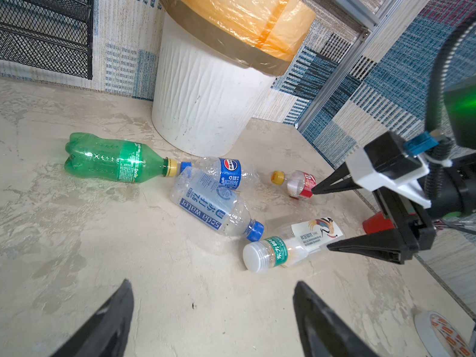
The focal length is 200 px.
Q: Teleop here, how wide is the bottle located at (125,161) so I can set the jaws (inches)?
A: About 2.3 in across.
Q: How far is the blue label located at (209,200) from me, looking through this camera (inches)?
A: The blue label located at (209,200) sits about 12.3 in away.
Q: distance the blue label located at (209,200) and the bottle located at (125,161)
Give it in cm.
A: It comes to 13.6 cm.
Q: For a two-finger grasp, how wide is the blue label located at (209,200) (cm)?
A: Best guess: 7.3 cm.
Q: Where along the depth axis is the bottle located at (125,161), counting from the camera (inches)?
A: Roughly 11.8 in from the viewpoint.
